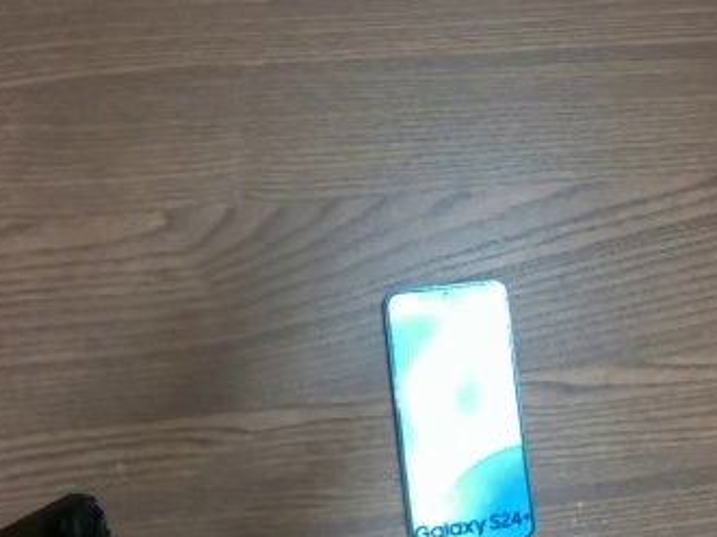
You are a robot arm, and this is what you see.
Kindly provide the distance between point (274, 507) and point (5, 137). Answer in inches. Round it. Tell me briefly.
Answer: Point (274, 507) and point (5, 137) sit about 11 inches from each other.
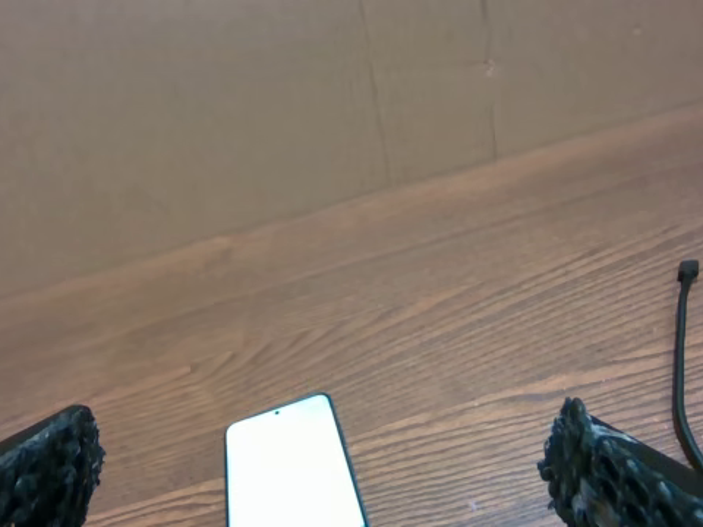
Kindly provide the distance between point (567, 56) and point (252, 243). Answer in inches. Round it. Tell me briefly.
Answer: Point (567, 56) and point (252, 243) sit about 18 inches from each other.
